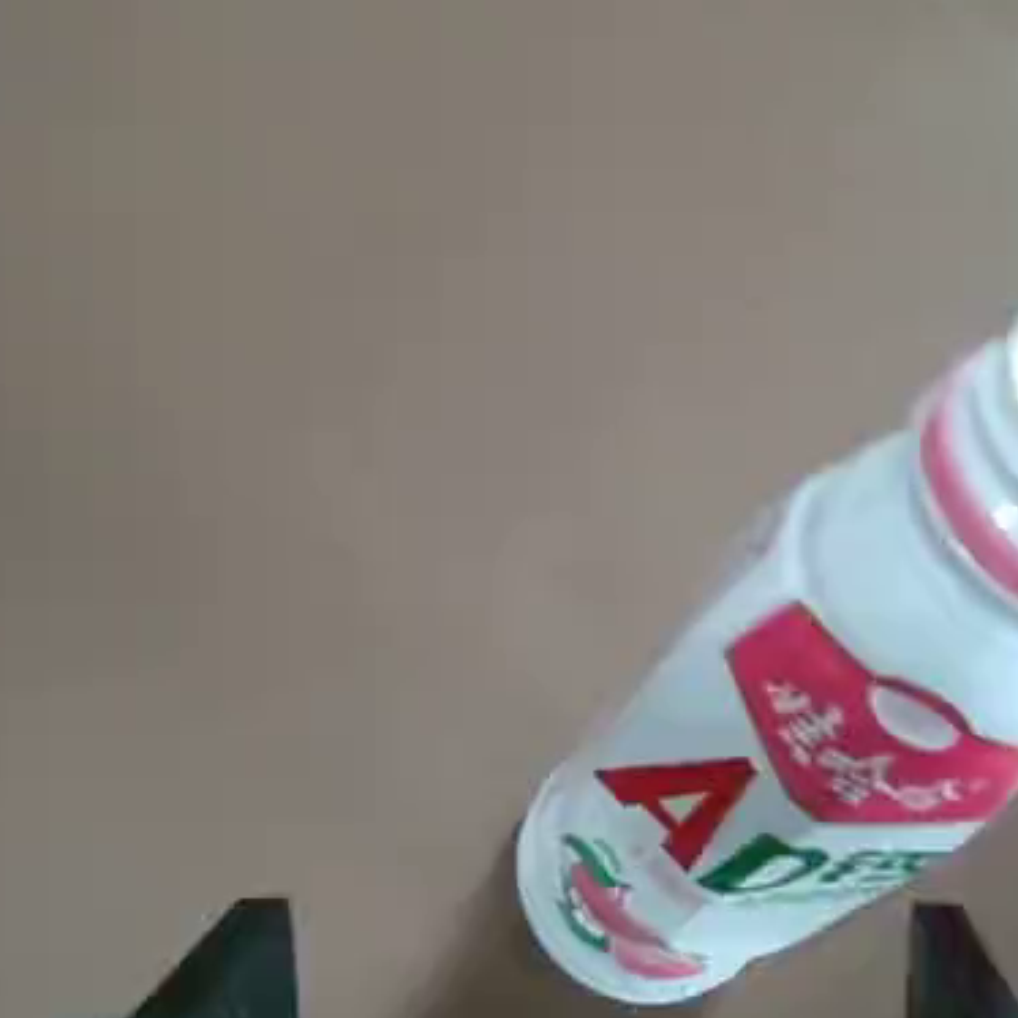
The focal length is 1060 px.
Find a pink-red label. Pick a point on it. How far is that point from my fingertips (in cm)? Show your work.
Where the fingertips would meet: pixel (607, 918), depth ≈ 15.6 cm
Pink-red label: pixel (866, 749), depth ≈ 15.3 cm
Forward = object depth - fingertip depth = 15.3 - 15.6 = -0.3 cm
Right of the fingertips ≈ 3.8 cm
Down from the fingertips ≈ -2.5 cm
Distance = sqrt(forward^2 + right^2 + down^2) = sqrt((-0.3)^2 + 3.8^2 + (-2.5)^2) = 4.6 cm
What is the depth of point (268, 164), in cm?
36.1
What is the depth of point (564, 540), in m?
0.325
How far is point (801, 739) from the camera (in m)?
0.159
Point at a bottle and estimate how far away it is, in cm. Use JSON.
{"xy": [915, 627], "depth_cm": 14.2}
